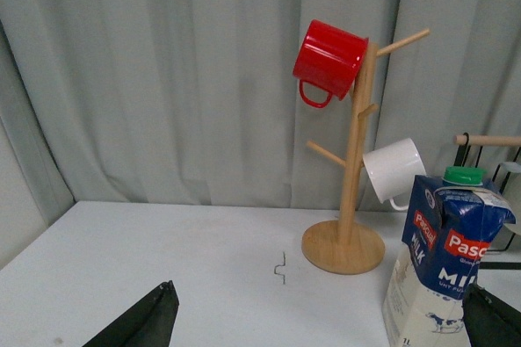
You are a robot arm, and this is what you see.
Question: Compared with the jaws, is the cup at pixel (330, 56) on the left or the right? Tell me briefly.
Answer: Right, I think.

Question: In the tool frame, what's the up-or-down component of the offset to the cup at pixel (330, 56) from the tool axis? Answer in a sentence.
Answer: That's 0.026 meters up, gripper frame.

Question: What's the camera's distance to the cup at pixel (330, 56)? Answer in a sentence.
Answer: That's 0.370 meters.

